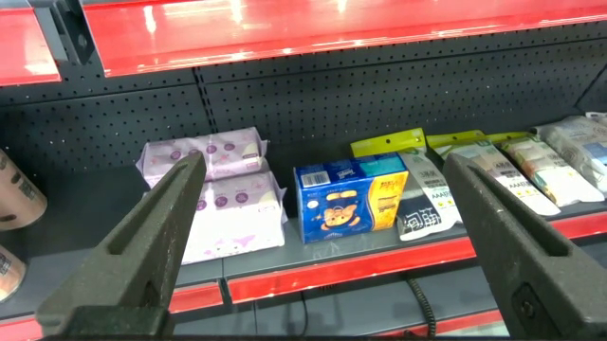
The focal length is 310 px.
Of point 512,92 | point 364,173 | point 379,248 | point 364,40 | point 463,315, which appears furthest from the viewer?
point 463,315

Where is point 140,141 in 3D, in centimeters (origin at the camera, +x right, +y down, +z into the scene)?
(-34.3, -7.0, 65.0)

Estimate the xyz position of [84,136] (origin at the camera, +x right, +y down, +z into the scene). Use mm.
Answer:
(-440, -77, 619)

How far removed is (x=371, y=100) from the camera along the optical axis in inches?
26.97

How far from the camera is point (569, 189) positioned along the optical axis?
0.581m

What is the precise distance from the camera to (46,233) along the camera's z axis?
557mm

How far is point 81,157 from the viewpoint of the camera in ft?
2.131

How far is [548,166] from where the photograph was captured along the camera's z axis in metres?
0.611

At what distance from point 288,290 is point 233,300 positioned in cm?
9.2

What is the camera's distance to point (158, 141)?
61.5 cm

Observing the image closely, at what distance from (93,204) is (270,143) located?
1.236 ft

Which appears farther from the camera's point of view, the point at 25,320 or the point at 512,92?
the point at 512,92

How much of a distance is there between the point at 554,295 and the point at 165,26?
0.727 feet

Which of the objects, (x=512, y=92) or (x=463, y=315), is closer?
(x=512, y=92)

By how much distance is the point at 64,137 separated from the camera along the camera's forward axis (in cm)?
61.3

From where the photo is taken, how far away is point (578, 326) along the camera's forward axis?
0.066 m

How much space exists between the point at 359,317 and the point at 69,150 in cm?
79.8

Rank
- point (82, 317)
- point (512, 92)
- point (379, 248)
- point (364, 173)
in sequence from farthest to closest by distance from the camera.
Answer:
1. point (512, 92)
2. point (379, 248)
3. point (364, 173)
4. point (82, 317)

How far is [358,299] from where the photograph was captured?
2.865 ft

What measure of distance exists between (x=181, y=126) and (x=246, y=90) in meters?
0.156

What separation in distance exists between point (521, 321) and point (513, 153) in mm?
685

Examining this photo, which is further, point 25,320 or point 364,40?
point 25,320

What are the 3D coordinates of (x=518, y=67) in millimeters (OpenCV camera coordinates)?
(480, -241, 695)
